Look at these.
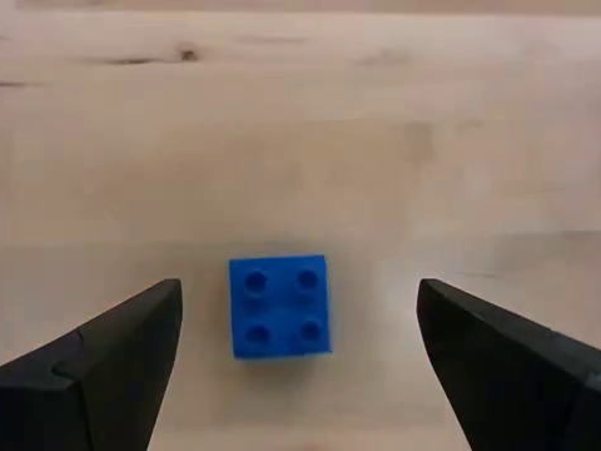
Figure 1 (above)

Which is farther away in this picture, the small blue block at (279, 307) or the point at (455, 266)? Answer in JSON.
{"estimate": "point at (455, 266)"}
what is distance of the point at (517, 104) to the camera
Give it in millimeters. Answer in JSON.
{"estimate_mm": 169}
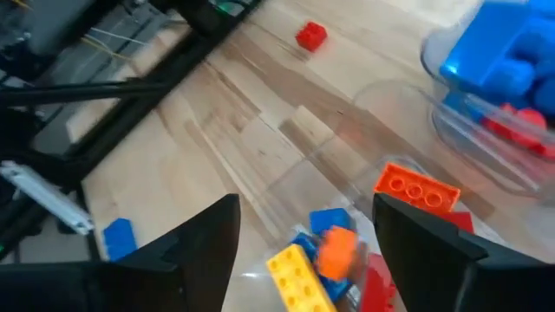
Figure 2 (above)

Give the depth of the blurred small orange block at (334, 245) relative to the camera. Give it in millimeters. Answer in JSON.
{"estimate_mm": 238}
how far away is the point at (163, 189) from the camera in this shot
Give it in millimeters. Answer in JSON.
{"estimate_mm": 415}
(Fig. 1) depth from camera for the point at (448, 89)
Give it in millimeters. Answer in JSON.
{"estimate_mm": 165}
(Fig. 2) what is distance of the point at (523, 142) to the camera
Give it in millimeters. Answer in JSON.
{"estimate_mm": 203}
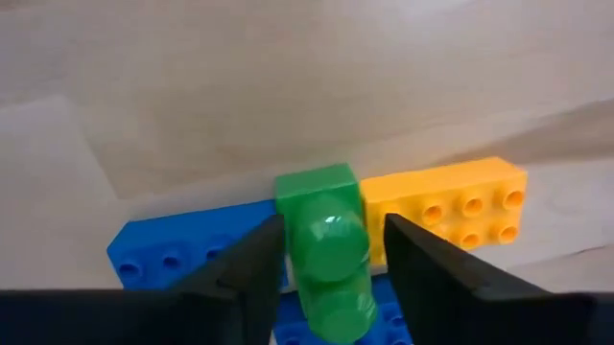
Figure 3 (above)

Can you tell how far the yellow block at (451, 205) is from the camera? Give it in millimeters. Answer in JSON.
{"estimate_mm": 116}
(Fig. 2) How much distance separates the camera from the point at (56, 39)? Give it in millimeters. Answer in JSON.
{"estimate_mm": 701}
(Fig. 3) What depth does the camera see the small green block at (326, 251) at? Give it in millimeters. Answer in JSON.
{"estimate_mm": 96}
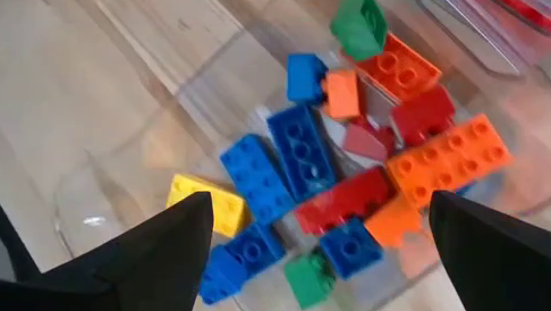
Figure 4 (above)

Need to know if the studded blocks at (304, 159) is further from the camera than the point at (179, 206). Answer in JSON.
{"estimate": true}
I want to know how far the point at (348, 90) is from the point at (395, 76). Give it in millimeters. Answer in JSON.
{"estimate_mm": 32}
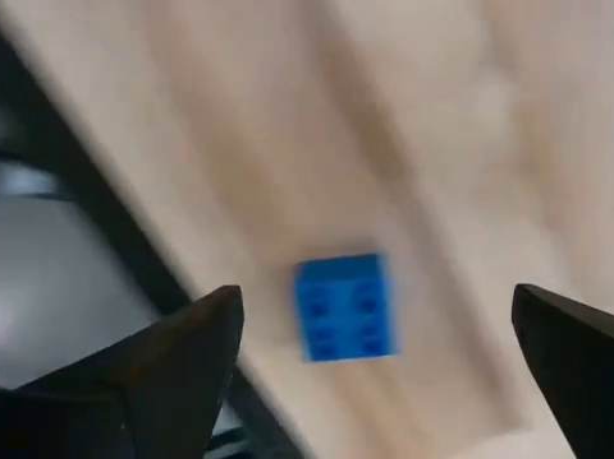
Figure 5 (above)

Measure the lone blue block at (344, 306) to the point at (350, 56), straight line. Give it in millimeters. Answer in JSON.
{"estimate_mm": 83}
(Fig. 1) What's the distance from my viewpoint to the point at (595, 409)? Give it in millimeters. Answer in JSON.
{"estimate_mm": 60}
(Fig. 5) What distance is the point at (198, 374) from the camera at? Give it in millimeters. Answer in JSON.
{"estimate_mm": 83}
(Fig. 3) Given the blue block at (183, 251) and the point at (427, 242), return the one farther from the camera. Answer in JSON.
{"estimate": "blue block at (183, 251)"}
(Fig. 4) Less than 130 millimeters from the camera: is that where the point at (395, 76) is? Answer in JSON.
{"estimate": false}
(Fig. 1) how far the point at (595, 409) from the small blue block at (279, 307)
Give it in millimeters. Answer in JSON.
{"estimate_mm": 81}
